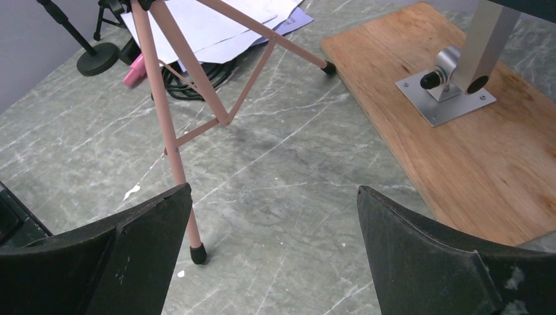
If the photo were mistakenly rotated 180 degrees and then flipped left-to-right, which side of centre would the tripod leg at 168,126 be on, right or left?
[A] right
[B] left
B
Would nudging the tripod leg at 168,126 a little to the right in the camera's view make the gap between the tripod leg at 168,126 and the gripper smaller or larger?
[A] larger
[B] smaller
B
